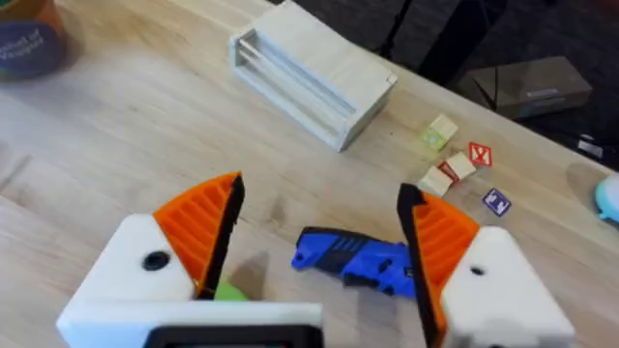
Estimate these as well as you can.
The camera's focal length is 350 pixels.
distance from camera to the point at (35, 317) in mm? A rough figure will do. It's about 307 mm away.
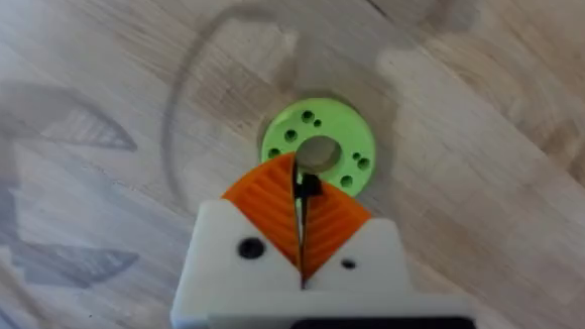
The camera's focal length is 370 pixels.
distance from camera to the tiny black screw at (310, 187) in mm? A rough figure will do. It's about 181 mm away.
